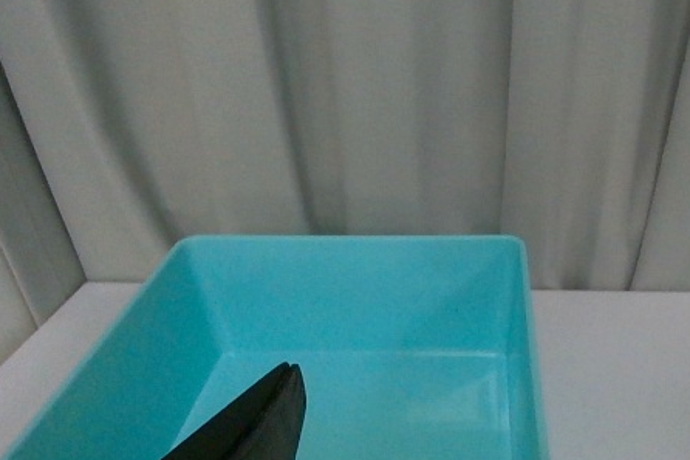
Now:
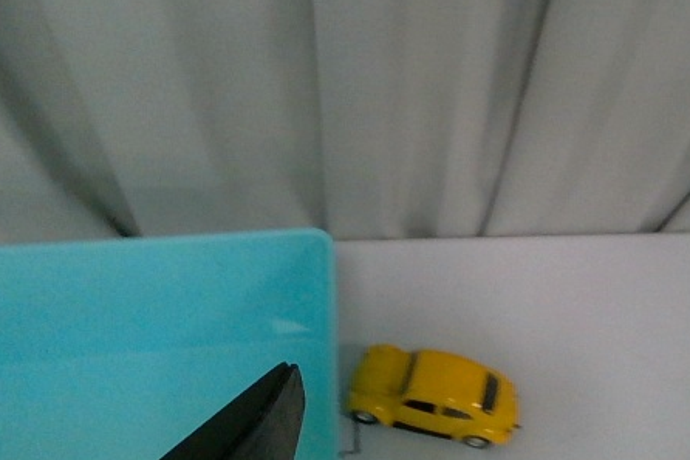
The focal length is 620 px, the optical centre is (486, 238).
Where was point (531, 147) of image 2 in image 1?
[674, 193]
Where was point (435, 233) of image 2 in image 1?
[587, 284]
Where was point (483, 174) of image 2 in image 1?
[632, 223]
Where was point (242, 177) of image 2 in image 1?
[440, 219]
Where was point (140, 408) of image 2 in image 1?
[352, 388]
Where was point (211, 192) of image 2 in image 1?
[414, 233]
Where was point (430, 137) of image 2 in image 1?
[590, 184]
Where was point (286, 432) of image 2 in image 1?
on the gripper
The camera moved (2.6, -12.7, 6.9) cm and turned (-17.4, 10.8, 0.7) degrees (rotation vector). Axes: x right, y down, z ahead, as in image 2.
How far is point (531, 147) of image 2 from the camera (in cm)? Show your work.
In image 1: (674, 193)
Lens distortion: small
Corrected for the turn = (674, 193) rotated by (17.4, -10.8, -0.7) degrees = (558, -3)
Disparity in y = -3 - 147 = -150 px
Pixels from centre = -3 - 238 = -241 px
Depth = (focal length * move down - pixels from centre * move ahead) / disparity = (620 * (-12.7) - (-241) * 6.9) / (-150) = (-7874 - (-1662.9)) / (-150) = -6211.1 / (-150) = 41.4 cm
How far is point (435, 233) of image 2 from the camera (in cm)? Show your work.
In image 1: (587, 284)
Lens distortion: small
Corrected for the turn = (587, 284) rotated by (17.4, -10.8, -0.7) degrees = (469, 93)
Disparity in y = 93 - 233 = -140 px
Pixels from centre = 93 - 238 = -145 px
Depth = (focal length * move down - pixels from centre * move ahead) / disparity = (620 * (-12.7) - (-145) * 6.9) / (-140) = (-7874 - (-1000.5)) / (-140) = -6873.5 / (-140) = 49.1 cm
